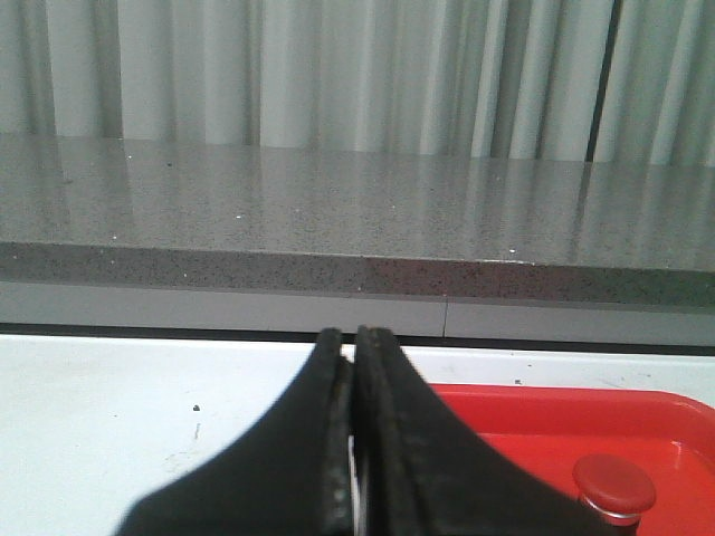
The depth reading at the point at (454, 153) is 116.2 cm.
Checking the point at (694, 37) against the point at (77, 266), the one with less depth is the point at (77, 266).
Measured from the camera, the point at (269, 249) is 52.7 cm away.
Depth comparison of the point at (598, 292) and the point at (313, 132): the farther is the point at (313, 132).
